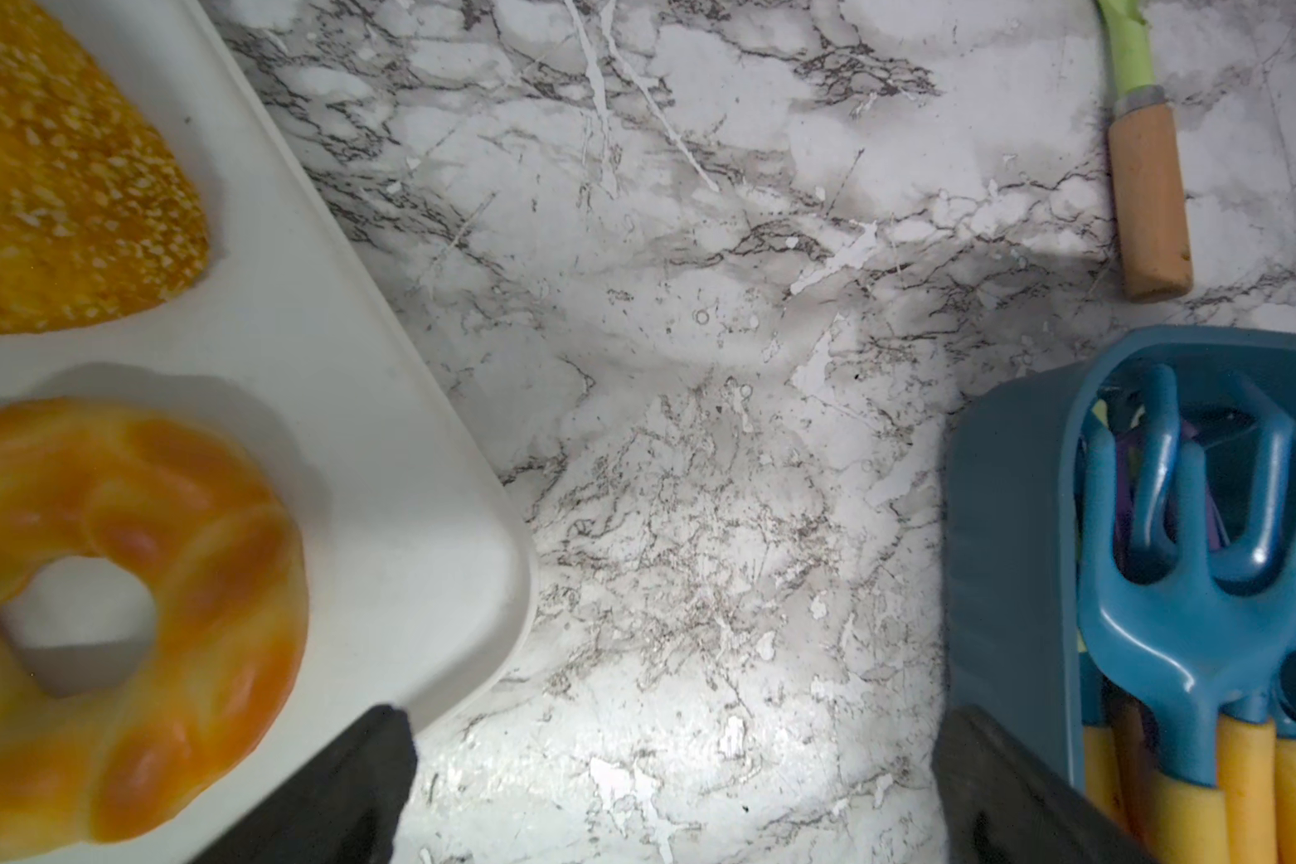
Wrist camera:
From the camera's view, would pushing the wooden handle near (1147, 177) on its right side make it slide toward the orange doughnut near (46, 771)?
(a) yes (b) no
Answer: a
If someone named the wrong side of the wooden handle for the orange doughnut from the camera's view, which side would a correction say: left or right?
(a) right (b) left
Answer: b
If the white tray near (279, 353) were knocked straight sideways toward the farther of the photo's left and right edges, which edge would it head for, left or right?
(a) right (b) left
Answer: a
Which way should the camera turn, left or right, for the white tray near (279, 353) to leave the frame before whatever is at the centre of the current view does?
(a) left (b) right
Answer: b
If the photo were flipped upside down, which of the wooden handle or the orange doughnut would end up nearer the top edge?
(a) the wooden handle (b) the orange doughnut
Answer: b
To drag a selection box from the center of the wooden handle to the center of the orange doughnut in top-origin pixel coordinates, would the y displacement be negative or positive?
(a) positive (b) negative
Answer: a
